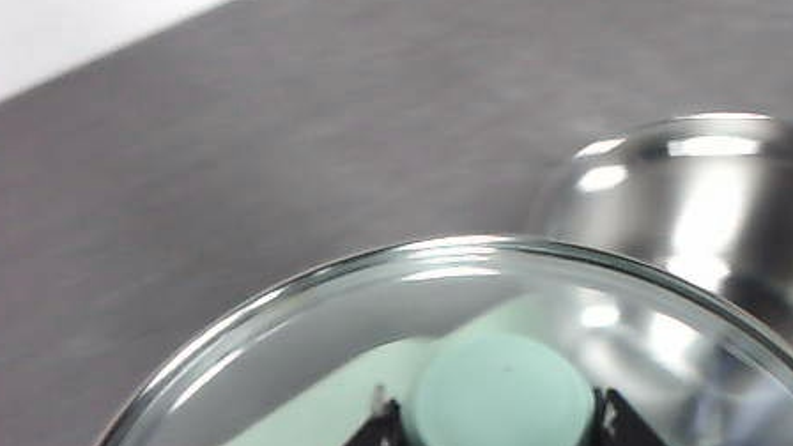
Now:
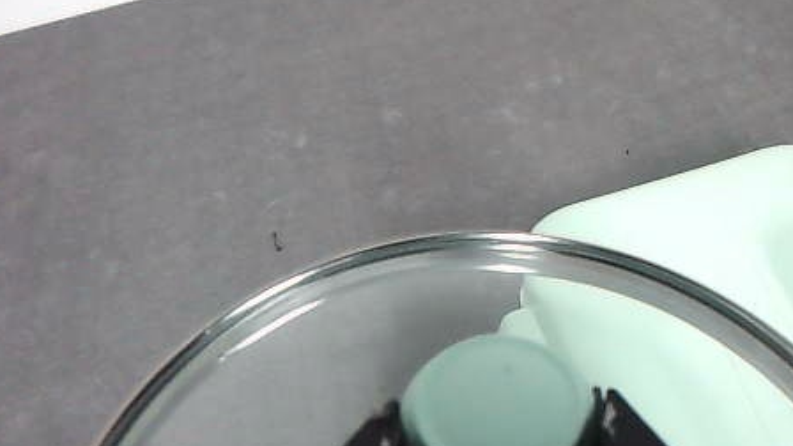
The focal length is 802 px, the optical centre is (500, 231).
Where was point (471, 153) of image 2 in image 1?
[37, 411]
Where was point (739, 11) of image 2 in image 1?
[348, 149]
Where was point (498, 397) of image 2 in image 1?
moved
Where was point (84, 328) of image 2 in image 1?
out of view
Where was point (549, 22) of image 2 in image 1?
[128, 208]
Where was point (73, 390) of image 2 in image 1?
out of view
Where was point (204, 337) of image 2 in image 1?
moved
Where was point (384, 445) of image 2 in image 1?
on the gripper
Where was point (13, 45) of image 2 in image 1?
out of view
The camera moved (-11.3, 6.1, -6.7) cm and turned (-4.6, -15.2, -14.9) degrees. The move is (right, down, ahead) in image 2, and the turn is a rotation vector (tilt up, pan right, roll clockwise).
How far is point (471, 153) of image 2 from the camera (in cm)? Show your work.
Match in image 1: (37, 411)
Lens distortion: small
With the camera's turn undone = (37, 411) rotated by (4.6, 15.2, 14.9) degrees = (271, 245)
Shift in x = 271 − 471 = -200 px
Pixels from centre = 271 − 500 = -229 px
Depth = (focal length × move right − pixels from centre × move ahead) ÷ shift = (802 × (-11.3) − (-229) × (-6.7)) ÷ (-200) = (-9062.6 − 1534.3) ÷ (-200) = -10596.9 ÷ (-200) = 53.0 cm
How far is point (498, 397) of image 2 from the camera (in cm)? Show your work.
Match in image 1: it moved, so can't triangulate
Depth by eye ≈ 11.8 cm
